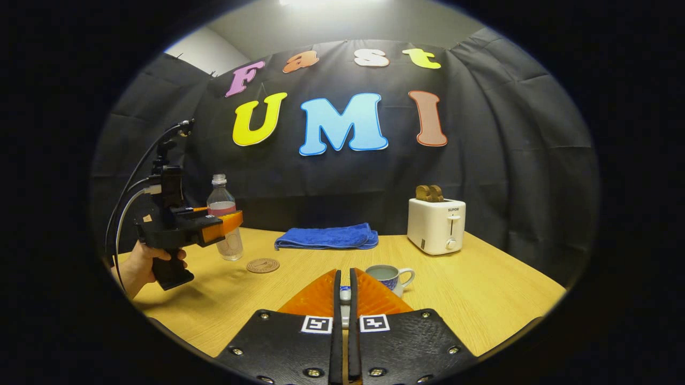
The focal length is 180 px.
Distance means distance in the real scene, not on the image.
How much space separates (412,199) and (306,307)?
55.3 centimetres

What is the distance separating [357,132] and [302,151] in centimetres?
23.7

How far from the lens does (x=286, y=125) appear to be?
0.664 meters

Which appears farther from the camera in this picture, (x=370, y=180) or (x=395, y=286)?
(x=370, y=180)

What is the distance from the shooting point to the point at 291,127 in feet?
2.172

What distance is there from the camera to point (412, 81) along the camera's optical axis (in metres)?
0.600

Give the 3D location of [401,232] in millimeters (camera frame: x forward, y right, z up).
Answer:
(645, 234, -162)

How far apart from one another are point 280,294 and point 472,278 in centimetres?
39.8

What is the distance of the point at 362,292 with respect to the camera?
10.0 cm

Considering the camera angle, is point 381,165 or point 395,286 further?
point 381,165

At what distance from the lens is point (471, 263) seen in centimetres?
30.9

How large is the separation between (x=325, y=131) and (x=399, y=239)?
1.834 ft

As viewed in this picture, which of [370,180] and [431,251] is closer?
[431,251]

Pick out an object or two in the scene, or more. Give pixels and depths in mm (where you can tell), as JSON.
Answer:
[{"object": "round brown coaster", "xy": [263, 265], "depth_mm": 378}, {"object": "small teapot lid", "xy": [345, 295]}, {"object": "white toaster", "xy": [436, 224], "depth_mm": 392}, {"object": "folded blue cloth", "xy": [326, 236], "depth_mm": 587}, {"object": "white teapot", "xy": [389, 277]}, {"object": "wooden table", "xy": [481, 299]}]

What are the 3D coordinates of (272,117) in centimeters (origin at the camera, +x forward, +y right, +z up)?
(65.4, -32.2, 41.1)

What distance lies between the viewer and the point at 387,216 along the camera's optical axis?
64.9cm

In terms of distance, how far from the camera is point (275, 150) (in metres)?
0.669

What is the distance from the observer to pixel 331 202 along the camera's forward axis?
2.204 ft
